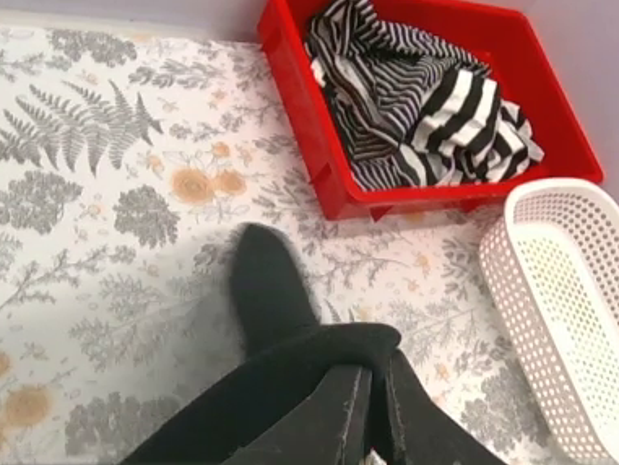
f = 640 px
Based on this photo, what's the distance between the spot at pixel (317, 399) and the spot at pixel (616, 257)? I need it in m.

approx 0.818 m

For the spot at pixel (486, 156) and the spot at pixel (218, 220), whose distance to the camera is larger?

The spot at pixel (486, 156) is the more distant one.

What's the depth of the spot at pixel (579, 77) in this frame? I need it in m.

About 0.874 m from the camera.

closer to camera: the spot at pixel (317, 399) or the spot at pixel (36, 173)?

The spot at pixel (317, 399) is closer to the camera.

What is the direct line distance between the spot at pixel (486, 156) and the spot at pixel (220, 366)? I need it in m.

roughly 0.434 m

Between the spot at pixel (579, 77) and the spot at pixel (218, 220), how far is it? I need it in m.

Close to 0.563 m.

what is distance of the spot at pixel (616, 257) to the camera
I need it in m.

Depth: 0.814 m.

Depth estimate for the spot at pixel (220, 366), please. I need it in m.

0.564 m from the camera.

